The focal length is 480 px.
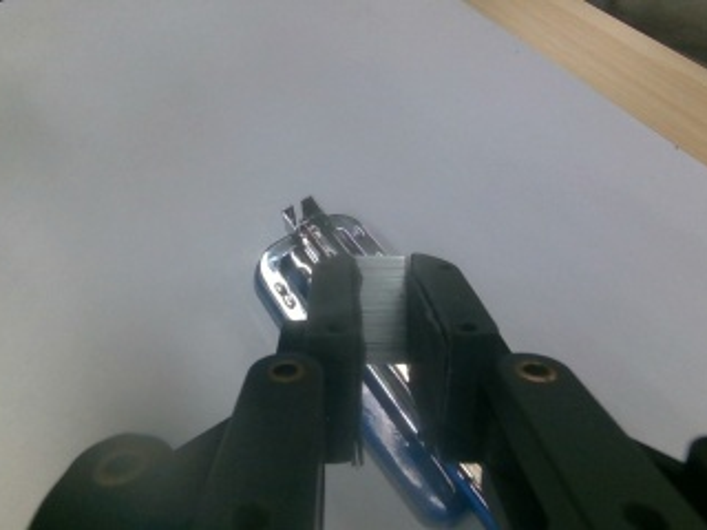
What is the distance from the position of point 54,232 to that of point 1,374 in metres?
0.08

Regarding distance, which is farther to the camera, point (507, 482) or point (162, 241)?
point (162, 241)

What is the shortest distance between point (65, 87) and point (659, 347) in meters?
0.36

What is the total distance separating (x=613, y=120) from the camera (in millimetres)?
274

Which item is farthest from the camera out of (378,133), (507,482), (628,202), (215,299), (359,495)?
(378,133)

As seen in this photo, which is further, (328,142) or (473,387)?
(328,142)

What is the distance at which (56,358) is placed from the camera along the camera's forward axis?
0.21 metres

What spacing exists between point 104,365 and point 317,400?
176 mm

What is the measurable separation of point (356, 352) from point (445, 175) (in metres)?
0.20

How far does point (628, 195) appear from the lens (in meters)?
0.25

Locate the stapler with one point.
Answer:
(305, 259)

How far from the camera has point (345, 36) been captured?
0.32 meters

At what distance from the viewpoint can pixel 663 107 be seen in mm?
309

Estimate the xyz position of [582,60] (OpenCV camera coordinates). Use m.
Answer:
(0.157, -0.141, 0.335)

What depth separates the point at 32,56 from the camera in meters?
0.32

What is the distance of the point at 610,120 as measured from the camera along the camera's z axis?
274mm

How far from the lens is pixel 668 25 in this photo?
1.69 m

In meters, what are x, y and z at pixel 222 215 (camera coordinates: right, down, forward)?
(-0.068, -0.026, 0.246)
